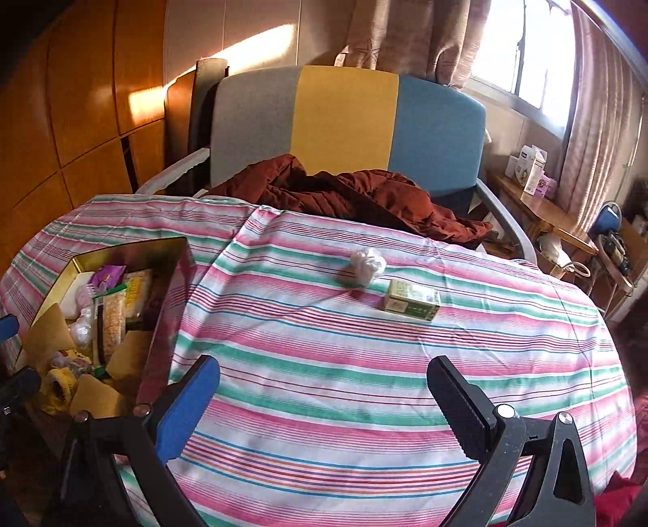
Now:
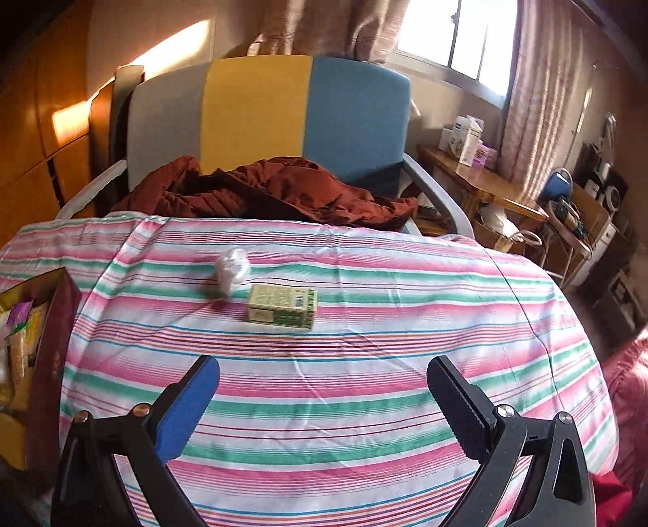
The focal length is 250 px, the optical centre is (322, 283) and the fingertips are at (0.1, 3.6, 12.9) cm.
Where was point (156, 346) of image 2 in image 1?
[299, 322]
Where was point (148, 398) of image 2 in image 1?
[295, 369]
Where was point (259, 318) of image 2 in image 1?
[394, 307]
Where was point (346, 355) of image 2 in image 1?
[457, 344]
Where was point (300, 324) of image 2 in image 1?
[424, 316]
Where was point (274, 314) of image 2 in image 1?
[408, 306]
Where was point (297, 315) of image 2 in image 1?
[426, 309]
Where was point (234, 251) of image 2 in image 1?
[369, 250]
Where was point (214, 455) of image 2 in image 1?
[361, 419]
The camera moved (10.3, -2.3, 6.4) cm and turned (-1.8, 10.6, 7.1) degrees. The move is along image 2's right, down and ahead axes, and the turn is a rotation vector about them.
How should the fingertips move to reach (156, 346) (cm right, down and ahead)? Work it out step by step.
Same point in image 1: (299, 322)
Lens distortion: too large to triangulate
Depth by eye: about 21.7 cm
Right of the camera: about -17.8 cm
Down from the camera: about 6.7 cm
From the fingertips = (right, down, depth) - fingertips = (-17.8, 6.7, 21.7) - (0.1, 3.6, 12.9) = (-17.9, 3.1, 8.8) cm
Between the fingers? no
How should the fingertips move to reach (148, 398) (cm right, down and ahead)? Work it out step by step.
Same point in image 1: (295, 369)
Lens distortion: too large to triangulate
Depth by eye: about 17.8 cm
Right of the camera: about -16.8 cm
Down from the camera: about 11.0 cm
From the fingertips = (right, down, depth) - fingertips = (-16.8, 11.0, 17.8) - (0.1, 3.6, 12.9) = (-16.9, 7.4, 4.9) cm
Between the fingers? no
